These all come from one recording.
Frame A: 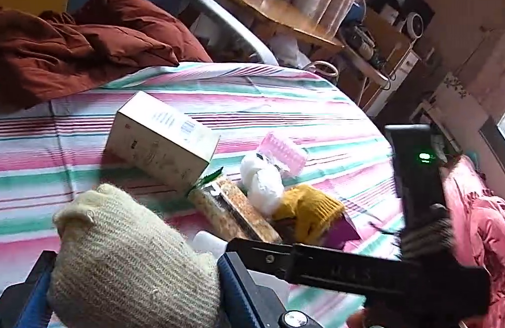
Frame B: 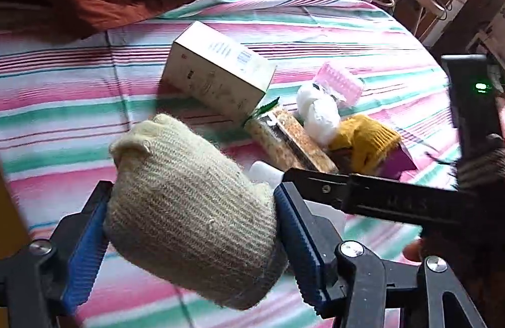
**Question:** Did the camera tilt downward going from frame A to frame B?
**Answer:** yes

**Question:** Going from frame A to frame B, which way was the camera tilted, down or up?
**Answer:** down

